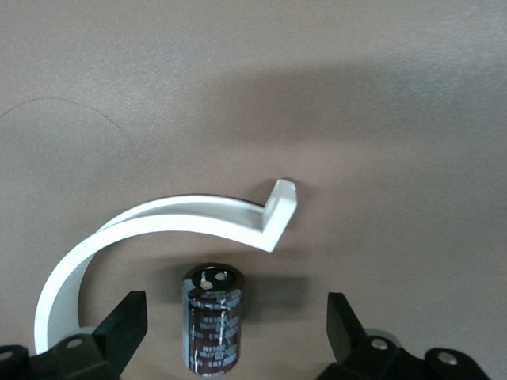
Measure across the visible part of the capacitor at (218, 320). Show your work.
Real size ≈ 2.7 cm
Opposite edges: (184, 320), (241, 320)
Apparent size = 241 - 184 = 57 px
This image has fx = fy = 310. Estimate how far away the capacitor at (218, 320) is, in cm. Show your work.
Depth = focal length · real size / apparent size = 310 · 2.7 / 57 = 14.7 cm
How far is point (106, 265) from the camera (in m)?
0.164
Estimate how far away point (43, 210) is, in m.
0.156
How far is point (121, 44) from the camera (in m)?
0.132
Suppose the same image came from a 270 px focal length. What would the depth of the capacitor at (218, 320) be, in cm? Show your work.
Depth = focal length · real size / apparent size = 270 · 2.7 / 57 = 12.8 cm
